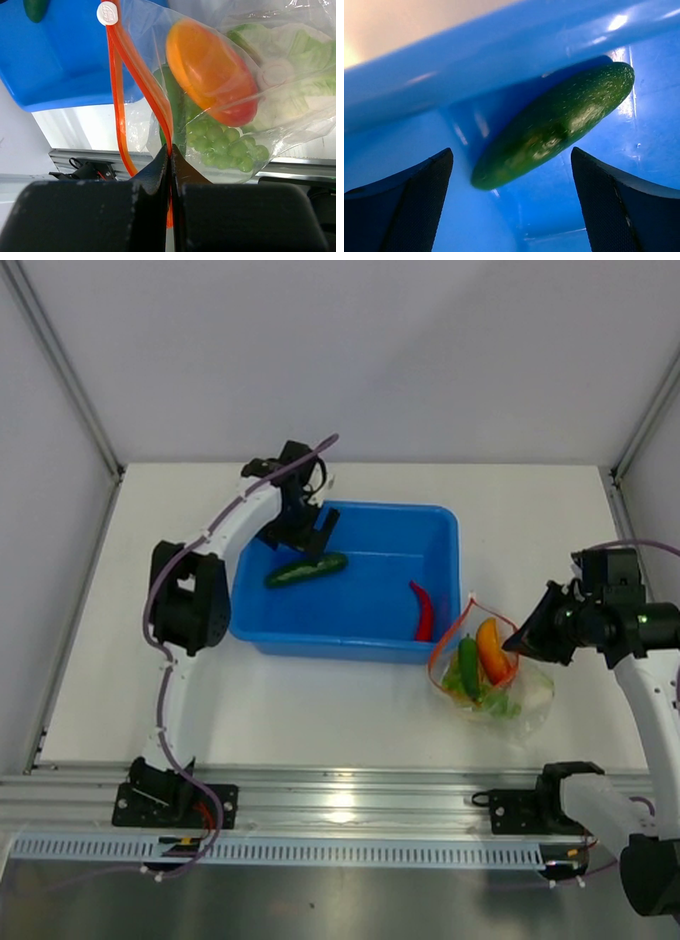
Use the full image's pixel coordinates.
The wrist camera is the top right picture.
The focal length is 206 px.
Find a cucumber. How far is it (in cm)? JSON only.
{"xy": [554, 126], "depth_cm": 14.7}
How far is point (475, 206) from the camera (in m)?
0.195
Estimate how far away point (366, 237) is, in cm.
6.4
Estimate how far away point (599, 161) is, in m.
0.116
